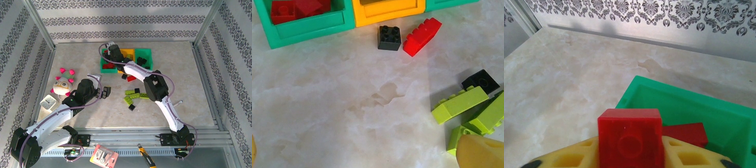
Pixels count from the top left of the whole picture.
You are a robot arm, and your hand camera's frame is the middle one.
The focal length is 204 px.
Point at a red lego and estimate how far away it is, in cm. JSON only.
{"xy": [422, 37], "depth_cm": 29.4}
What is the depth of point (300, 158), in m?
0.22
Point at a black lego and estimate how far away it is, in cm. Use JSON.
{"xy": [388, 38], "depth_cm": 29.6}
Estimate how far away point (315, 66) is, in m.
0.29
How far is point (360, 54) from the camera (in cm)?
30.6
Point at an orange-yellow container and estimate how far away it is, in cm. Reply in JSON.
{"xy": [391, 7], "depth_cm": 30.6}
